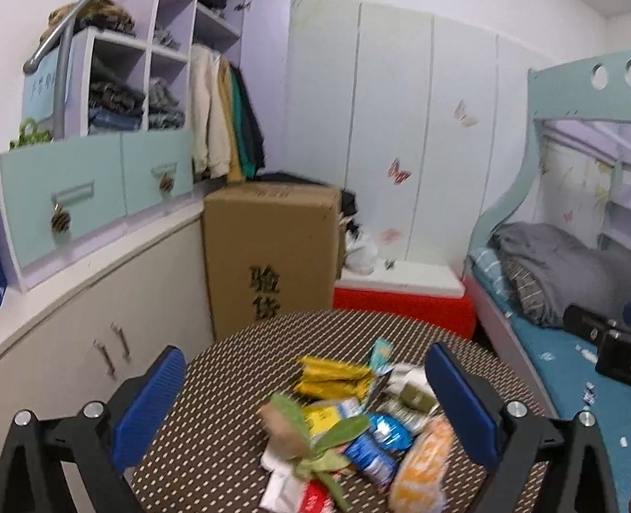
Operator: What's the camera's distance to the spot at pixel <537, 264>? Reply in plain English.
Robot: Close to 104.8 centimetres.
Operator: What's the range from the camera to the spot at pixel <512, 330>? Reply in plain English.
Robot: Maybe 100.1 centimetres.
Operator: Estimate the distance from the camera to the spot at pixel <287, 65>. Reply in plain English.
Robot: 130.9 centimetres, roughly.
Operator: The spot at pixel <458, 464>: more than 12 centimetres from the lens or not?
Robot: Yes
Operator: closer one? the spot at pixel <65, 356> / the spot at pixel <222, 140>
Reply in plain English.
Robot: The spot at pixel <65, 356>.
Operator: Guess how far the spot at pixel <269, 202> is from the lens. Reply in plain English.
Robot: It's about 87.7 centimetres away.
